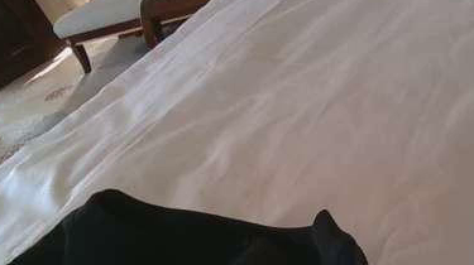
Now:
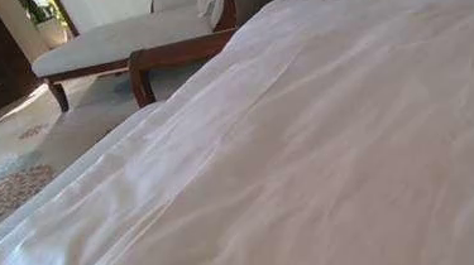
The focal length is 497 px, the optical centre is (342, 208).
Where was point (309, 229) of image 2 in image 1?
[296, 132]
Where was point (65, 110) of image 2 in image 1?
[87, 71]
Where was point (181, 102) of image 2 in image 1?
[183, 35]
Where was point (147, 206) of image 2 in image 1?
[138, 124]
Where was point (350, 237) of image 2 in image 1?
[338, 137]
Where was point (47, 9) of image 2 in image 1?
out of view
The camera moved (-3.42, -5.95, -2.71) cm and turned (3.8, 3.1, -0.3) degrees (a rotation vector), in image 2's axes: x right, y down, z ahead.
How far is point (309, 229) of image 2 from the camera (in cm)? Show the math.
Match in image 1: (296, 132)
Lens distortion: small
Corrected for the turn = (296, 132) rotated by (-3.8, -3.1, 0.3) degrees = (269, 165)
Disparity in y = 165 - 229 = -64 px
Pixels from centre = 165 - 208 = -43 px
Depth = (focal length * move down - pixels from centre * move ahead) / disparity = (497 * (-5.95) - (-43) * (-2.71)) / (-64) = (-2957.15 - 116.53) / (-64) = -3073.68 / (-64) = 48.0 cm
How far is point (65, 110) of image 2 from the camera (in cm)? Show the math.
Match in image 1: (87, 71)
Lens distortion: small
Corrected for the turn = (87, 71) rotated by (-3.8, -3.1, 0.3) degrees = (57, 101)
Disparity in y = 101 - 110 = -9 px, too small to triangulate
Depth ~ 346.8 cm
